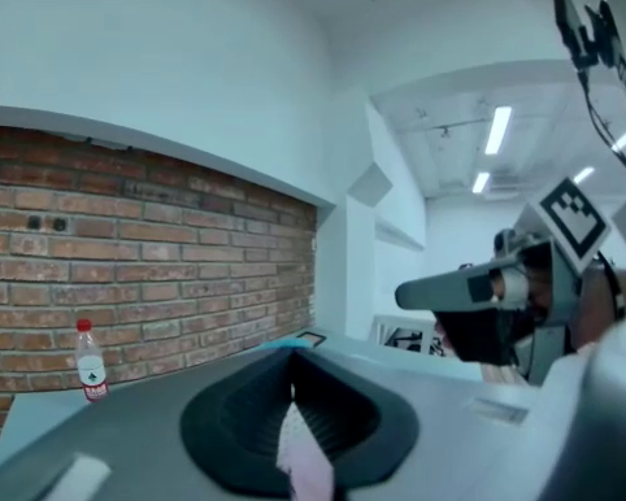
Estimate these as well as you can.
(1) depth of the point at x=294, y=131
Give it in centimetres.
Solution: 77 cm.
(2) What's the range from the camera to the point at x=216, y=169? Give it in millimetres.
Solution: Its depth is about 572 mm.
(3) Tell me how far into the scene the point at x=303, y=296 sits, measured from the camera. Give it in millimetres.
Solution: Roughly 1022 mm from the viewpoint.
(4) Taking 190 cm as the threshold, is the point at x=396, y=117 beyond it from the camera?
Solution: Yes
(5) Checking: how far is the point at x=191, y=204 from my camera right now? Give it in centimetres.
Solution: Around 55 cm.
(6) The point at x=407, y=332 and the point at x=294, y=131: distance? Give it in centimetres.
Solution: 306 cm or so.
